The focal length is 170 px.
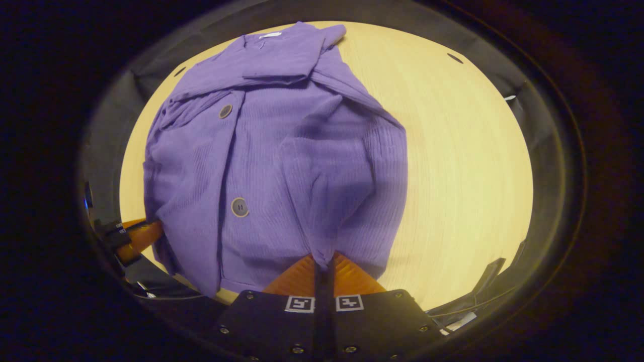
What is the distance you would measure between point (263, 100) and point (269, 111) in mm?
22

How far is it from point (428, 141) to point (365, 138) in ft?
0.27

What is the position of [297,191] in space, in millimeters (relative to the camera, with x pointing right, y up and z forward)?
(-21, -6, 133)

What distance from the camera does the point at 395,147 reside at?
12.9 centimetres

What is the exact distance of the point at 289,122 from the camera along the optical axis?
0.478ft

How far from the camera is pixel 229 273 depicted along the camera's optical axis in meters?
0.14

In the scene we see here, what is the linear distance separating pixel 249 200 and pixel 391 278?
0.17 m

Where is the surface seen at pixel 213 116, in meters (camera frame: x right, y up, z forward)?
(-0.138, 0.098, 0.150)

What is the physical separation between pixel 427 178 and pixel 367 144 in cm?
7.7

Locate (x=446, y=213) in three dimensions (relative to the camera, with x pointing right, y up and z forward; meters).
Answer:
(0.136, -0.036, 0.135)

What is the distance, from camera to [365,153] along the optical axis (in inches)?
5.34

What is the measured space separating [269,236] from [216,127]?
0.499ft

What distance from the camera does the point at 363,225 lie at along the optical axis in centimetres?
13.0

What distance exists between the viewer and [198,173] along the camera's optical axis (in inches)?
5.71

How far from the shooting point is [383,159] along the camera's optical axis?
5.11 inches

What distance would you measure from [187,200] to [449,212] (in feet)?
1.00

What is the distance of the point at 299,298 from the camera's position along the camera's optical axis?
0.07 metres

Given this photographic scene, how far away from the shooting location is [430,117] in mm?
149
